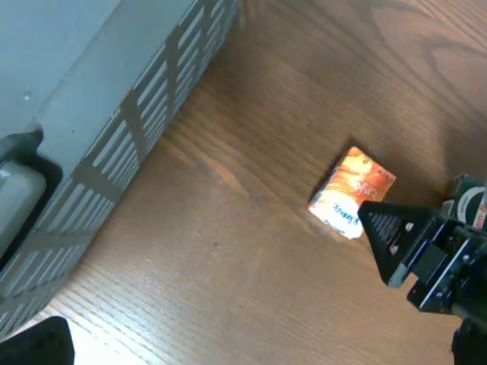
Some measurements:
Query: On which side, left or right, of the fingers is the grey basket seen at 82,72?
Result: Hmm, left.
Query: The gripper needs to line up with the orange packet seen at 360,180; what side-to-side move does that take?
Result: From here, 9.5 centimetres to the right.
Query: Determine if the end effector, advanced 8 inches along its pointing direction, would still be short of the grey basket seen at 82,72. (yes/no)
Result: No
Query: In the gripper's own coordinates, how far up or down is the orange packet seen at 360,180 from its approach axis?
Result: Move the gripper 7.5 centimetres down.
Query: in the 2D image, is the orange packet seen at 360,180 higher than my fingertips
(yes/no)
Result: Yes.
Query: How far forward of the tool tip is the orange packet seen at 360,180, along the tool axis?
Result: 27.4 centimetres.
